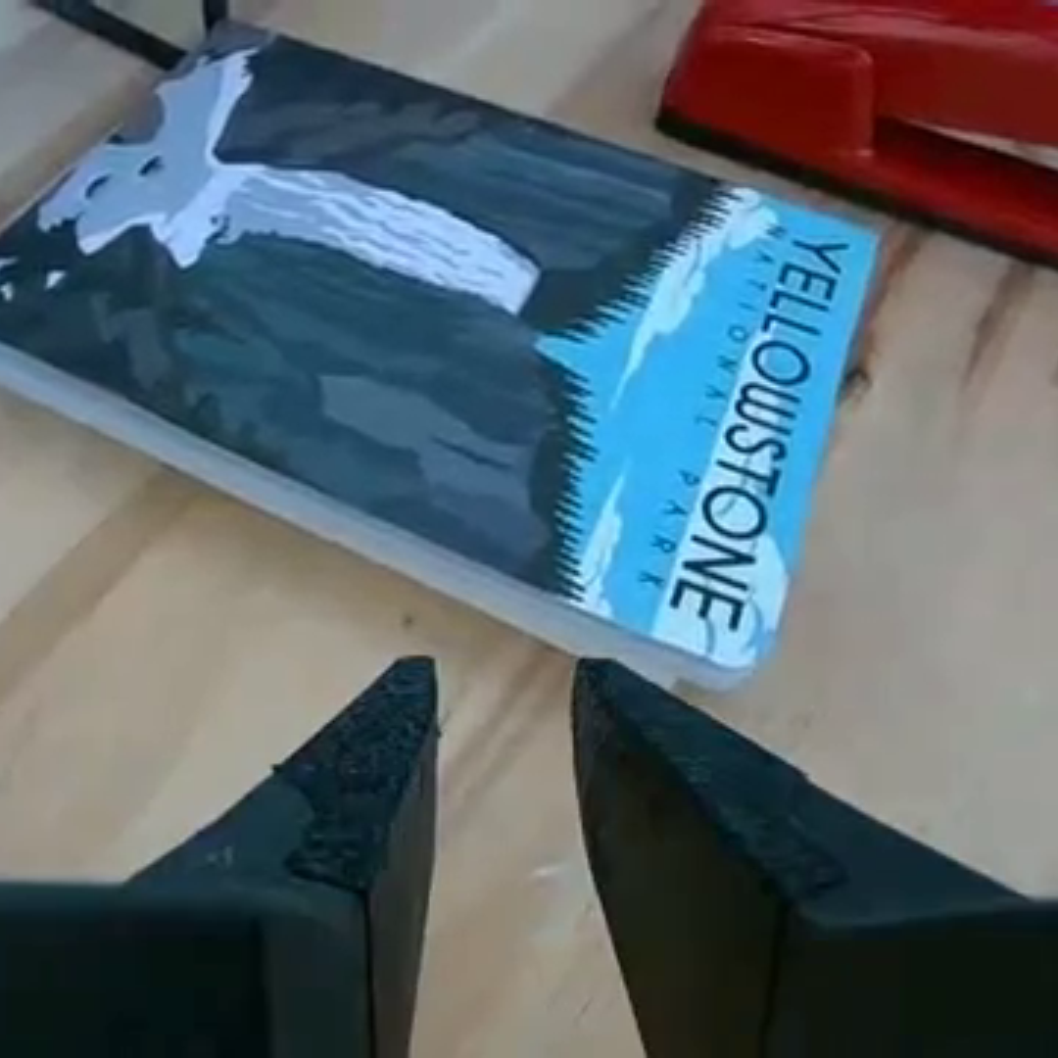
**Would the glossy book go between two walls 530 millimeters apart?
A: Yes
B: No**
A

